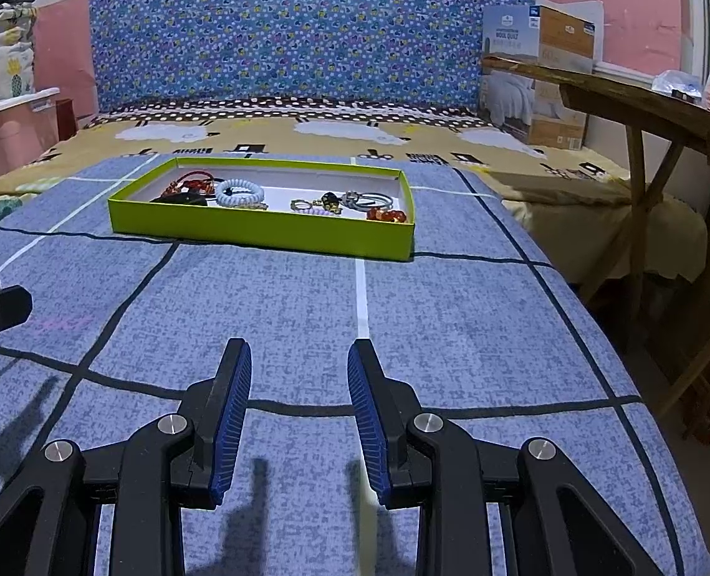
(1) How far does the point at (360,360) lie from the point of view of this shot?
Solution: Estimated at 4.3in.
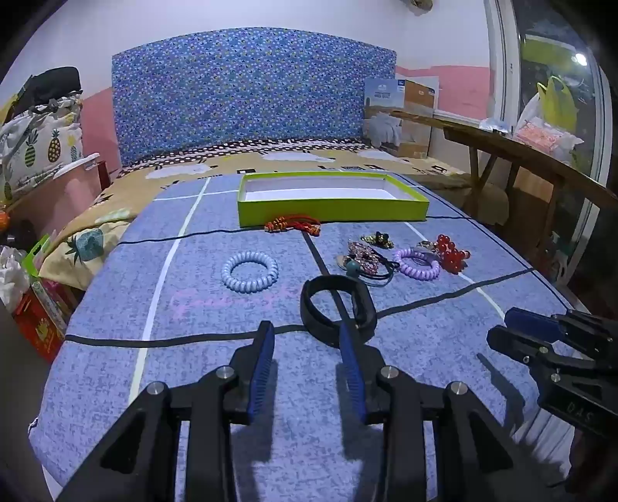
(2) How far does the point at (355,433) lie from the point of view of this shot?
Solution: Estimated at 4.0in.
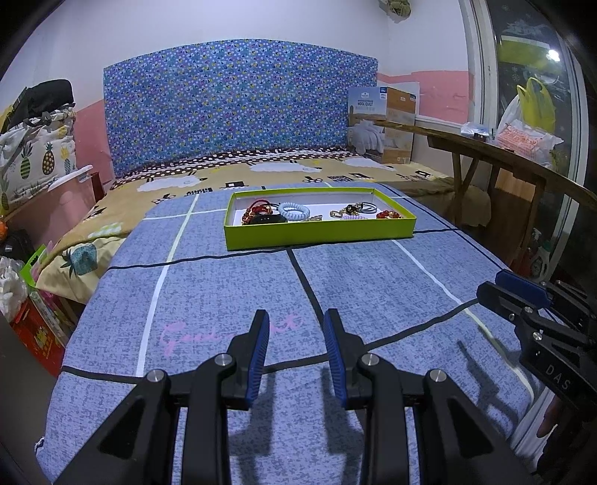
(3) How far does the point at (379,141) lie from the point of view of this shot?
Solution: Estimated at 48.8in.
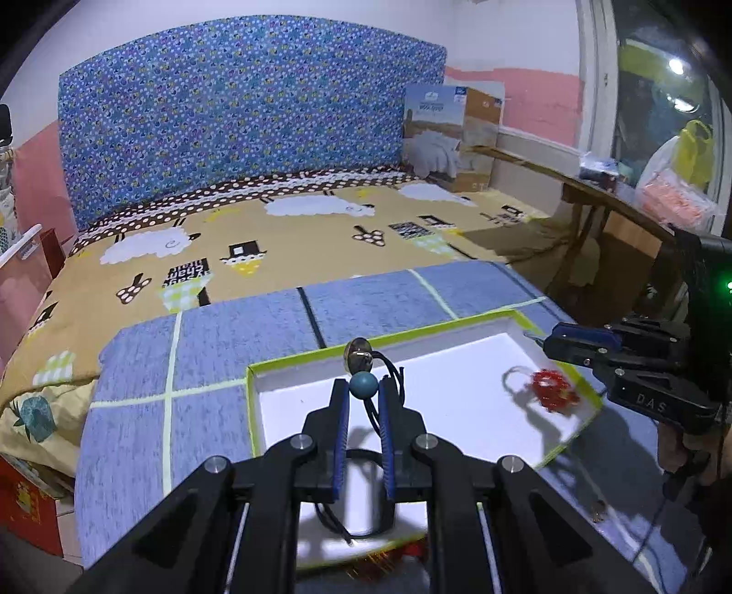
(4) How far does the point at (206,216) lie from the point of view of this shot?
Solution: Estimated at 30.0in.
